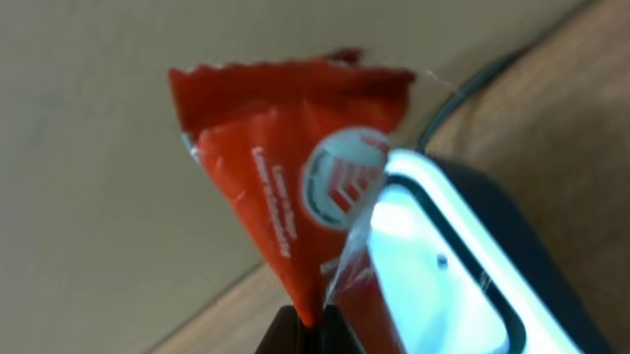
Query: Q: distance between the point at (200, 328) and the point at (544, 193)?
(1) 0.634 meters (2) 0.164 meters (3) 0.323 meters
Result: 3
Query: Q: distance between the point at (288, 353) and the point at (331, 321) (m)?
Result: 0.012 meters
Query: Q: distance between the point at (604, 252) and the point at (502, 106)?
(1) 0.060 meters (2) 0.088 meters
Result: 2
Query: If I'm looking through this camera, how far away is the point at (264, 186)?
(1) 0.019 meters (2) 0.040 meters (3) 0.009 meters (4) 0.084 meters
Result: 4
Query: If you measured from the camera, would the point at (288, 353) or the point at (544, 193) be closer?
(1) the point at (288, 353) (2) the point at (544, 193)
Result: 1
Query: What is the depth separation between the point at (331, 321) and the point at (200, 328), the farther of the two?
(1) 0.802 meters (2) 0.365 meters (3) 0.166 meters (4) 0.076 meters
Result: 2
